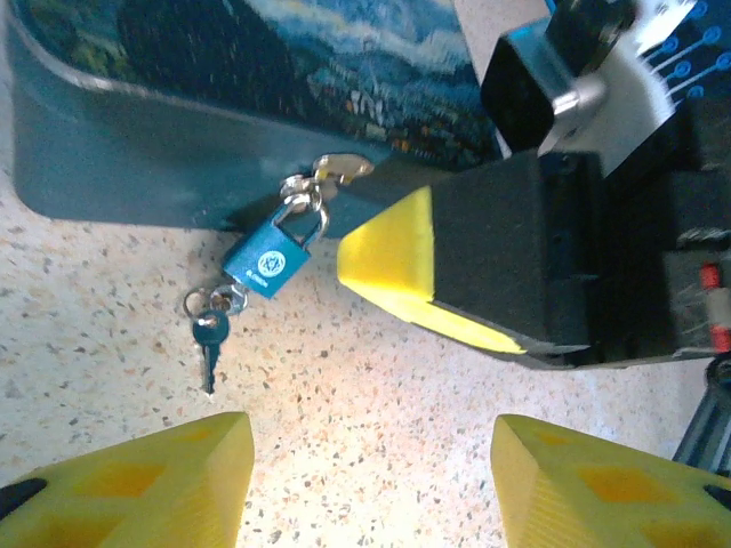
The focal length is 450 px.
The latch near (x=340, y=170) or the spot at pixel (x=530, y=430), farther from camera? the latch near (x=340, y=170)
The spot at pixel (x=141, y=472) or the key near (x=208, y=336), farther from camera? the key near (x=208, y=336)
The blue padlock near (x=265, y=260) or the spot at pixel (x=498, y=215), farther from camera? the blue padlock near (x=265, y=260)
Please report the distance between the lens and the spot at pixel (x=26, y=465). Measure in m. 0.122 m
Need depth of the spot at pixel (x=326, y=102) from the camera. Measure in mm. 135 mm
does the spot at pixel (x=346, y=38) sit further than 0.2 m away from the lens nope
